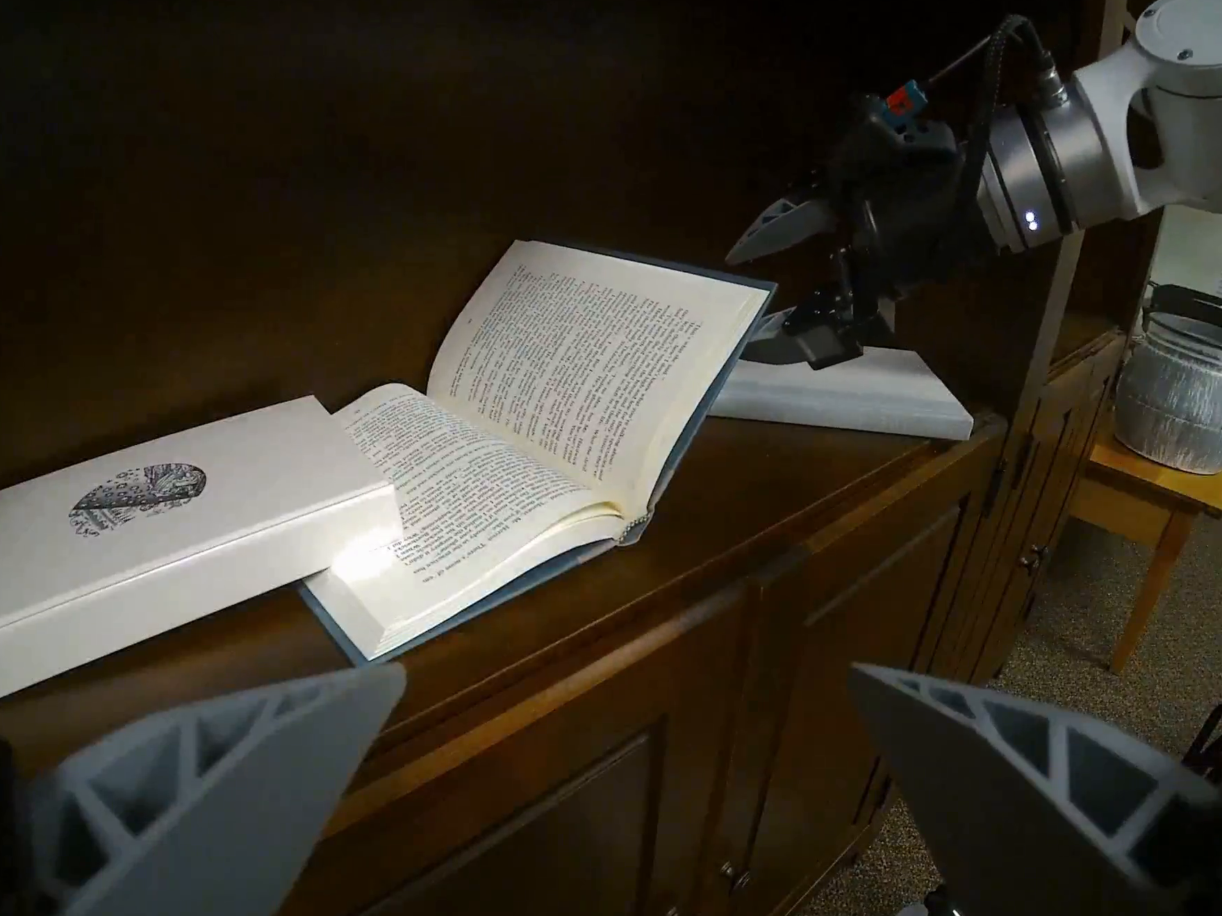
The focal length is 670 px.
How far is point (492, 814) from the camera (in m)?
0.301
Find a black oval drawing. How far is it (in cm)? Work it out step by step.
Location: (139, 492)
Endpoints: (69, 518), (202, 470)
Apparent size = √((202 − 69)² + (518 − 470)²) = 141 px
True size ≈ 7.3 cm
Depth = focal length × true size ÷ apparent size = 670 × 7.3 ÷ 141 = 34.7 cm
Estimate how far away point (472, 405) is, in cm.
48.8
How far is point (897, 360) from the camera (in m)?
0.660
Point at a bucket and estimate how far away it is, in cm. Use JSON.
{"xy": [1189, 386], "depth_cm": 116.9}
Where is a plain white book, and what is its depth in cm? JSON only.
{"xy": [90, 558], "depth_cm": 28.5}
